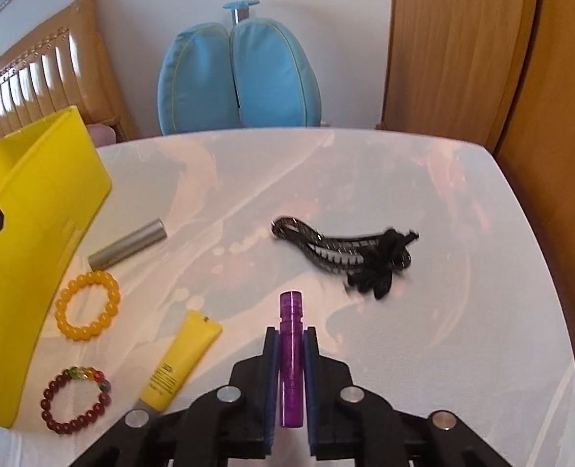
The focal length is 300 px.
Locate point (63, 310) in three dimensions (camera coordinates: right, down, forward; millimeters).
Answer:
(-213, 67, 218)

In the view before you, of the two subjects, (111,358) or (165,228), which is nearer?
(111,358)

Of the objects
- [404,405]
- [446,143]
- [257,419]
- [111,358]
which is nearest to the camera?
[257,419]

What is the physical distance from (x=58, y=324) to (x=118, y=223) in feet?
0.42

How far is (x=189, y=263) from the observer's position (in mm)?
247

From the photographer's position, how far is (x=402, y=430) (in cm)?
5.8

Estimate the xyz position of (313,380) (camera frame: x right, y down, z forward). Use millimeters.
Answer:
(8, 45, 83)

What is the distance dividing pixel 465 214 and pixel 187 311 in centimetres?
27.4

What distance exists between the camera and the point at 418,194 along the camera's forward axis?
0.934 ft

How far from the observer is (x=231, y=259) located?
24.7 centimetres

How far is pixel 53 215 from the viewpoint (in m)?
0.23

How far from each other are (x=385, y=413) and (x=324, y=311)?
0.14 metres

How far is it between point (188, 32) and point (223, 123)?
0.28 metres

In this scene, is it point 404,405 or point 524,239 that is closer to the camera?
point 404,405

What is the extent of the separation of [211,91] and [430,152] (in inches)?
23.42

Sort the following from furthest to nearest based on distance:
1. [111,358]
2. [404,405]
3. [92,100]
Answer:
1. [92,100]
2. [111,358]
3. [404,405]

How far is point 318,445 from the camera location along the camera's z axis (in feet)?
0.20

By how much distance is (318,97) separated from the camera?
0.70m

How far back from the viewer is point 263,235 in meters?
0.26

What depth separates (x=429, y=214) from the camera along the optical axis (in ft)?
0.87

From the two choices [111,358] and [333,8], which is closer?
[111,358]

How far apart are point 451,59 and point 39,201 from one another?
647 millimetres

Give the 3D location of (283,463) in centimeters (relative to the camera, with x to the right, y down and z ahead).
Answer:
(-0.3, 13.9, 14.2)
